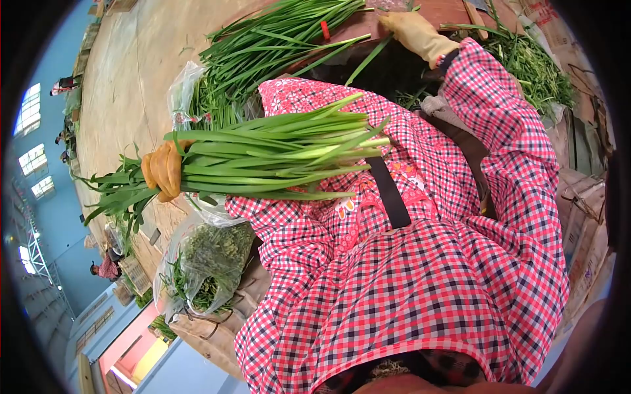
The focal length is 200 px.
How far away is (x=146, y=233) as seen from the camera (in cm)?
174.7

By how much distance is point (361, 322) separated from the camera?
0.458 feet

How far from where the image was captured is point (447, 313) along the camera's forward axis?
9.7 centimetres

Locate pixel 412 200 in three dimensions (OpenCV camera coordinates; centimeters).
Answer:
(15.1, -0.3, 28.7)

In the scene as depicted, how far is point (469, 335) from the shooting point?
0.258 ft

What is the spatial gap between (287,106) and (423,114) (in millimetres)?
442

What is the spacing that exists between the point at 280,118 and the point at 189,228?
764mm

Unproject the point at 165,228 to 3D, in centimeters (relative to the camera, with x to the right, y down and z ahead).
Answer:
(-139.9, 24.9, 150.8)

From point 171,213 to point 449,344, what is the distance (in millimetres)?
1790

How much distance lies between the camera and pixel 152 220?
154.8 centimetres

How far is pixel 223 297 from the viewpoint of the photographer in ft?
2.21

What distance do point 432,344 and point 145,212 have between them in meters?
2.36

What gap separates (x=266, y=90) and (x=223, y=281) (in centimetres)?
69.8

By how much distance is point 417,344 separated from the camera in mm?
90

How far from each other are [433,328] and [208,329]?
0.85m

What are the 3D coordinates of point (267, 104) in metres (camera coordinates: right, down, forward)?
(-0.098, -0.204, 0.378)

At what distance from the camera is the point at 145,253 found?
2.00m

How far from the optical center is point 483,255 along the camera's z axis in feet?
0.47
